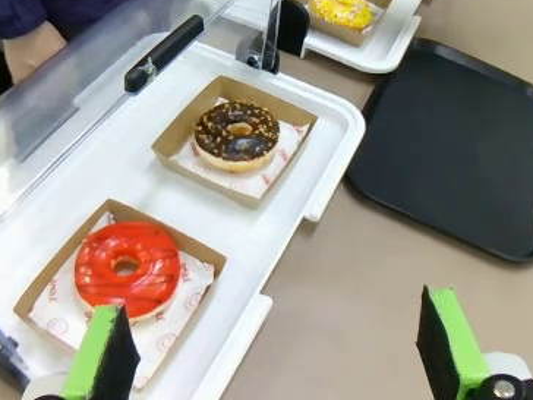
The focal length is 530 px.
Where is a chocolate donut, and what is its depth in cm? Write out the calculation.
Location: (237, 134)
Edges: (195, 126), (276, 146)
Apparent size = sqrt((276 - 195)^2 + (146 - 126)^2) = 83 px
Actual size: about 9.0 cm
Distance = focal length * actual size / apparent size = 530 * 9.0 / 83 = 57.5 cm
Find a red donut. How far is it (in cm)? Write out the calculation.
Location: (126, 267)
Edges: (79, 250), (177, 284)
Apparent size = sqrt((177 - 79)^2 + (284 - 250)^2) = 104 px
Actual size: about 9.2 cm
Distance = focal length * actual size / apparent size = 530 * 9.2 / 104 = 46.9 cm
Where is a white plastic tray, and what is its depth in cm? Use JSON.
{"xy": [114, 164], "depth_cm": 55.1}
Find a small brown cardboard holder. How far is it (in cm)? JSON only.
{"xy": [224, 87], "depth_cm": 62.6}
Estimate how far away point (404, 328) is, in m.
0.46
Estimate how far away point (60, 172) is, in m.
0.54
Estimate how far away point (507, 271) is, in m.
0.51
